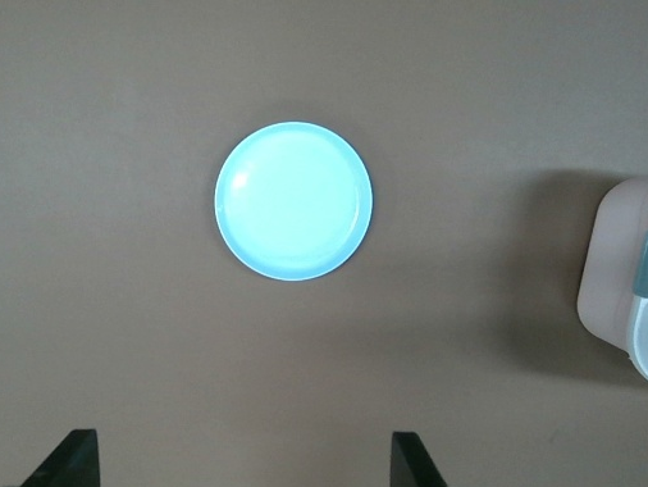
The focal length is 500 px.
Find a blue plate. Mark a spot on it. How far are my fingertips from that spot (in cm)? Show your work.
Where the fingertips would meet: at (244, 459), depth: about 16.4 cm
Blue plate: at (292, 192), depth: about 59.6 cm
Ahead = object depth - fingertip depth = 59.6 - 16.4 = 43.2 cm
Right of the fingertips: about 3.1 cm
Down from the fingertips: about -15.7 cm
Total distance = sqrt(ahead^2 + right^2 + down^2) = sqrt(43.2^2 + 3.1^2 + (-15.7)^2) = 46.1 cm
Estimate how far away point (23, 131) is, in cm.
59.4
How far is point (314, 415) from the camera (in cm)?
64.0
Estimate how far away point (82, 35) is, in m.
0.579
